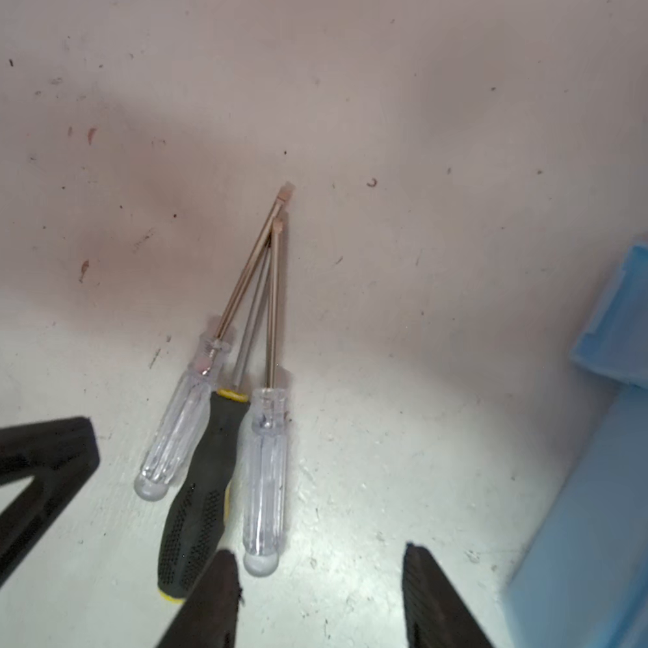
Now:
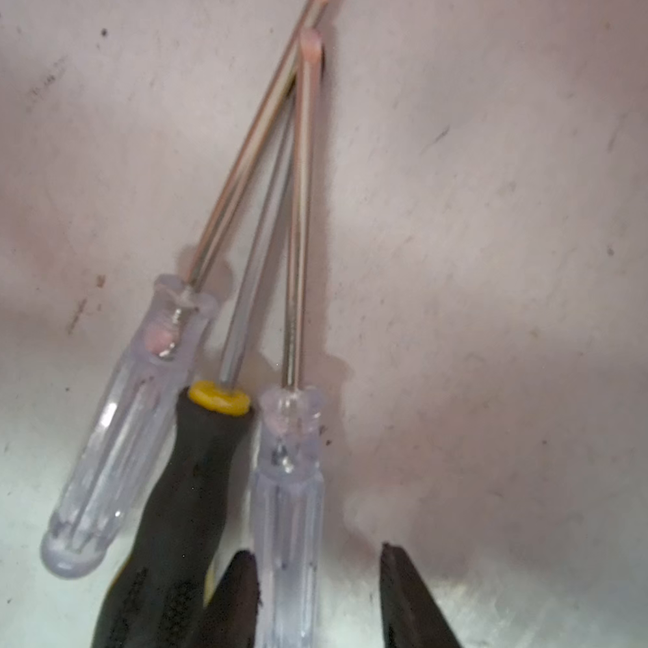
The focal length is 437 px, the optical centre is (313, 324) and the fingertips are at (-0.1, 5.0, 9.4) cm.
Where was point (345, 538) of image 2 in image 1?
[299, 472]
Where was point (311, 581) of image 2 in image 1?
[280, 499]
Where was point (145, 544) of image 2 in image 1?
[194, 472]
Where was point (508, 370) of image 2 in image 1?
[380, 375]
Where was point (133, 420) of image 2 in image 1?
[187, 410]
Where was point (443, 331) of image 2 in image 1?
[346, 357]
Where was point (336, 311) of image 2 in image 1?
[292, 348]
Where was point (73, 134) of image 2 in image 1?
[156, 264]
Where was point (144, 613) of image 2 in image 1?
[194, 506]
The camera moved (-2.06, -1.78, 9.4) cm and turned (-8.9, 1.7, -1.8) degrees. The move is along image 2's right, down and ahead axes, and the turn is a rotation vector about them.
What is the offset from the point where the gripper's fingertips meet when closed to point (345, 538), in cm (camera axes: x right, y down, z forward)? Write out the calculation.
Same point in image 1: (299, 472)
Lens distortion: small
Without the rotation = (299, 472) rotated by (8.9, -1.7, 1.8) degrees = (283, 399)
Parallax in y = 399 − 538 = -139 px
Pixels from centre = 399 − 324 = 75 px
Depth = (focal length × move down − pixels from centre × move ahead) / parallax = (437 × (-1.78) − 75 × 9.4) / (-139) = (-777.86 − 705) / (-139) = -1482.86 / (-139) = 10.7 cm
Right of the camera ≈ 0.8 cm
Down from the camera ≈ 4.9 cm
From the fingertips = (right, down, depth) − fingertips = (0.8, 4.9, 10.7) − (-0.1, 5.0, 9.4) = (0.9, -0.1, 1.3) cm
Between the fingers? maybe
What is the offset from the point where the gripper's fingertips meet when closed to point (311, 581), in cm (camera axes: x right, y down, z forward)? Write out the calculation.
Same point in image 1: (280, 499)
Lens distortion: small
Without the rotation = (280, 499) rotated by (8.9, -1.7, 1.8) degrees = (265, 423)
Parallax in y = 423 − 581 = -158 px
Pixels from centre = 423 − 324 = 99 px
Depth = (focal length × move down − pixels from centre × move ahead) / parallax = (437 × (-1.78) − 99 × 9.4) / (-158) = (-777.86 − 930.6) / (-158) = -1708.46 / (-158) = 10.8 cm
Right of the camera ≈ 0.0 cm
Down from the camera ≈ 6.0 cm
From the fingertips = (right, down, depth) − fingertips = (0.0, 6.0, 10.8) − (-0.1, 5.0, 9.4) = (0.1, 1.0, 1.4) cm
Between the fingers? maybe
